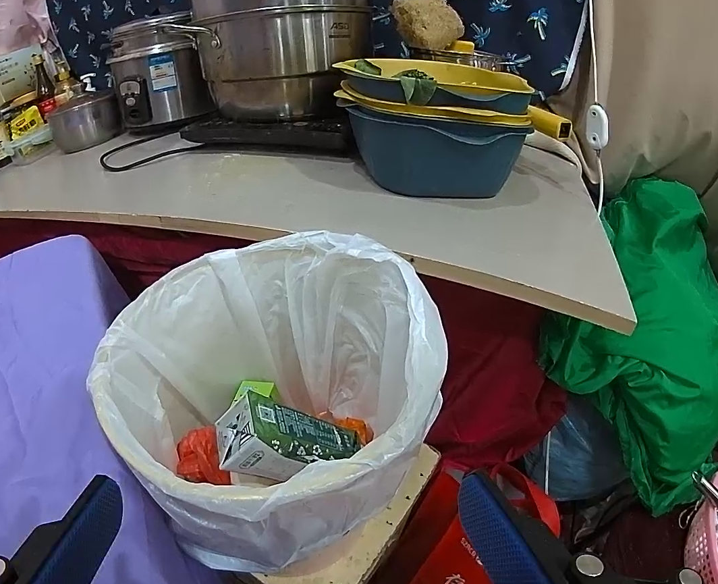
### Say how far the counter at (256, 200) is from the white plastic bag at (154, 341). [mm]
about 202 millimeters

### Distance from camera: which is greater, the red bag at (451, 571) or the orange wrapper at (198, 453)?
the red bag

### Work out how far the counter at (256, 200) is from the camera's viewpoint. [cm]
about 45.0 centimeters

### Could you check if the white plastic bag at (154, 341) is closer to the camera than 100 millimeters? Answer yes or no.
no

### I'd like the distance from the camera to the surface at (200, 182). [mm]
about 505 millimeters

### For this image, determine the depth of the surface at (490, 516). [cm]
about 8.8 centimeters

